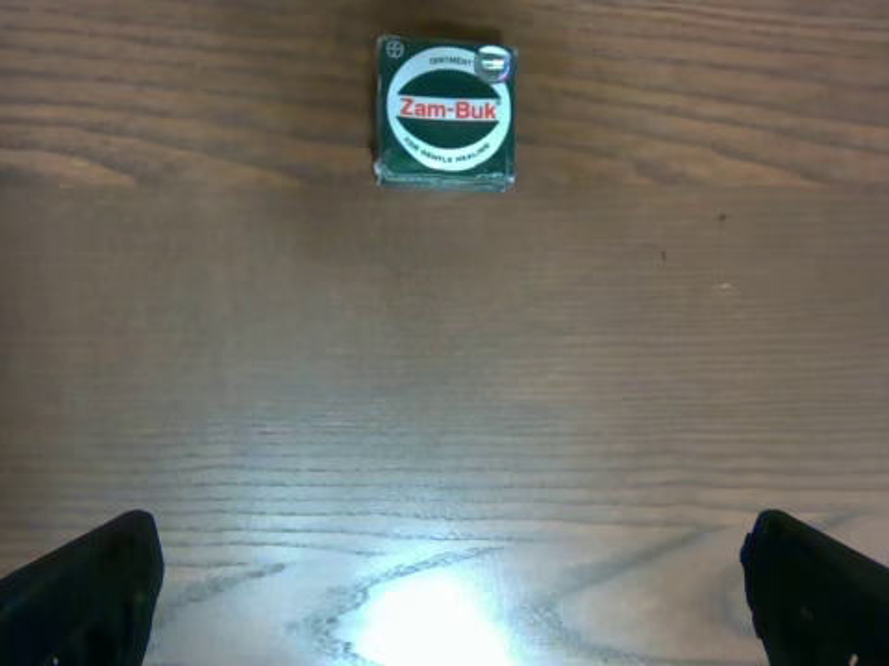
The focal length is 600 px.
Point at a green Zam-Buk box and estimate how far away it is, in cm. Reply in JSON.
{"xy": [447, 80], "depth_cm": 26.9}
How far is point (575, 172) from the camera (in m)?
0.303
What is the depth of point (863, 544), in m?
0.328
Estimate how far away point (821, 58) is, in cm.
31.7
